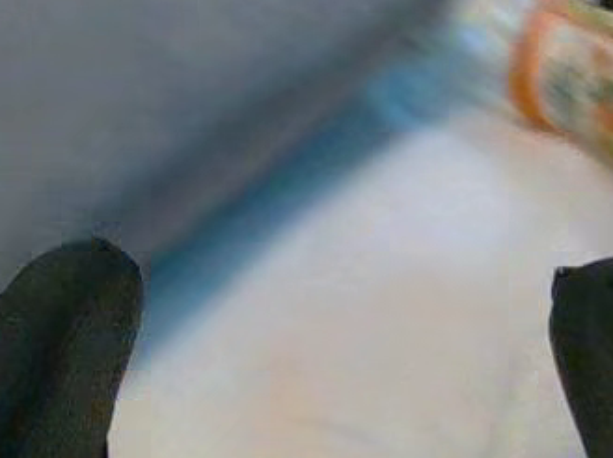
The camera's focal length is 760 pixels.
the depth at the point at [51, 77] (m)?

The camera is 0.229 metres from the point at [51, 77].

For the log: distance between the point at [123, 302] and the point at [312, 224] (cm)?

Just about 22.5 centimetres.

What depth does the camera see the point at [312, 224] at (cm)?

Looks like 32.0 centimetres.

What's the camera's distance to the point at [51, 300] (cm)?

It's about 7.8 centimetres away.

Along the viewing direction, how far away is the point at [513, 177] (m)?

Roughly 0.314 metres from the viewpoint.

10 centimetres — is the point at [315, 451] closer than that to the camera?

No.

